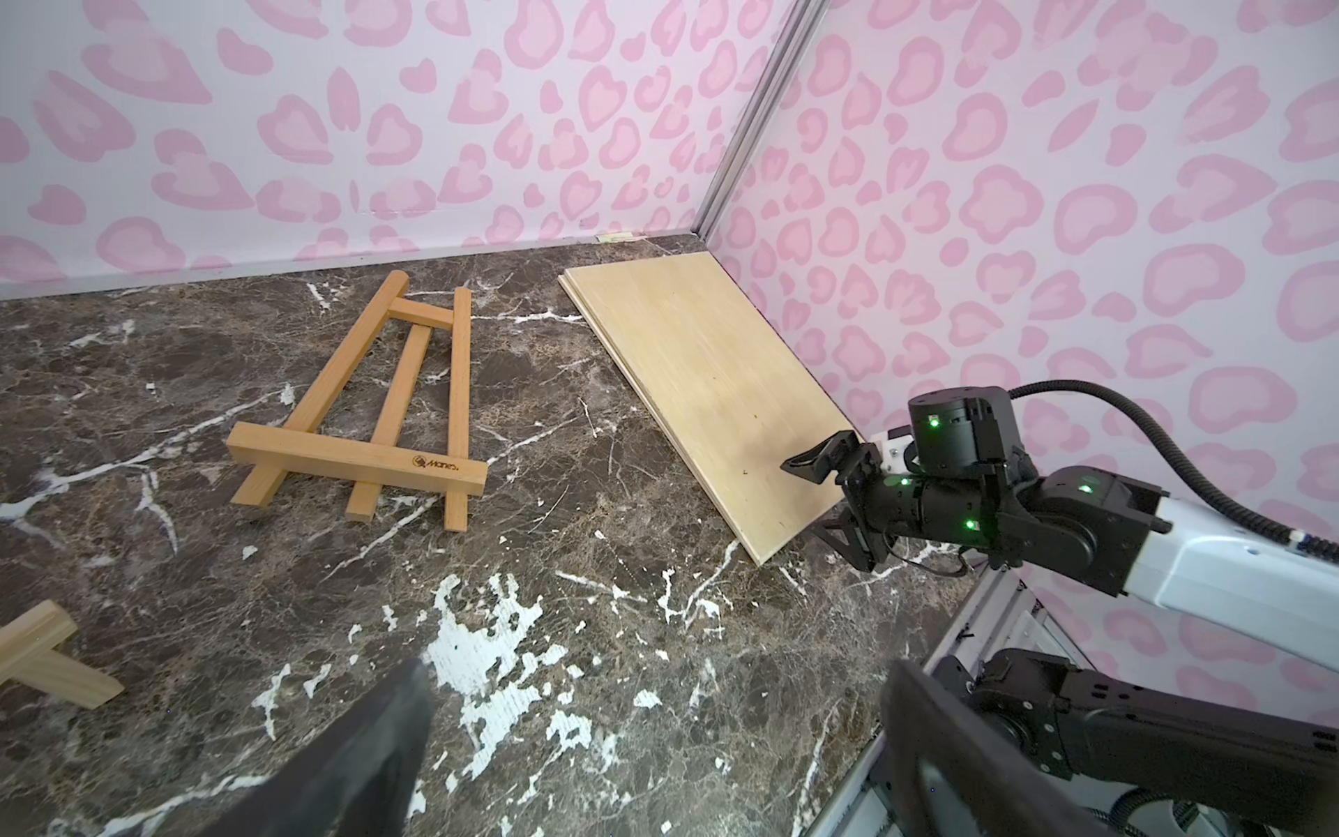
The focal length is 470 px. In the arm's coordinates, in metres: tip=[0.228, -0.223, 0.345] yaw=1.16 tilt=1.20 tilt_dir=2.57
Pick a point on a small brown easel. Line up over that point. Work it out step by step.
Small brown easel: at (286, 448)
Going straight down, the gripper lands at: (478, 792)
Gap right in the image ≈ -0.199 m
Gap up in the image ≈ 0.198 m
Image right, in the arm's axes = (cos(yaw), sin(yaw)) = (cos(1.16), sin(1.16)) = (0.399, 0.917)
Image up, in the arm's axes = (-sin(yaw), cos(yaw)) = (-0.917, 0.399)
Move = gap right * image right + gap up * image up = -0.199 * (0.399, 0.917) + 0.198 * (-0.917, 0.399) = (-0.261, -0.103) m
Goal = tip + move = (0.228, -0.223) + (-0.261, -0.103) = (-0.033, -0.326) m
Distance to move = sqrt((-0.261)^2 + (-0.103)^2) = 0.281 m
Lined up already (within 0.02 m)? 0.281 >= 0.02, so no
